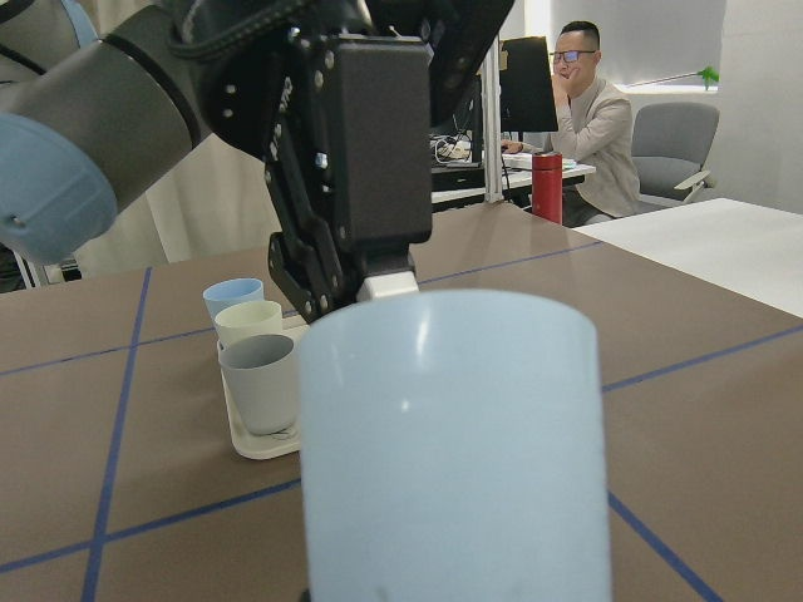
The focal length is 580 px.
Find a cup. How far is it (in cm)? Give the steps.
Position in the image: (264, 394)
Edges: (252, 338), (277, 431)
Span in the image = √((277 - 252)² + (431 - 338)²) = 96 px
Real span ≈ 9.9 cm
Distance from the camera = focal length × real span / span in the image = 580 × 9.9 / 96 = 59.8 cm
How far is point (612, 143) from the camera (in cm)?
237.0
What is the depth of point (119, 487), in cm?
54.1
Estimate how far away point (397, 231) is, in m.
0.179
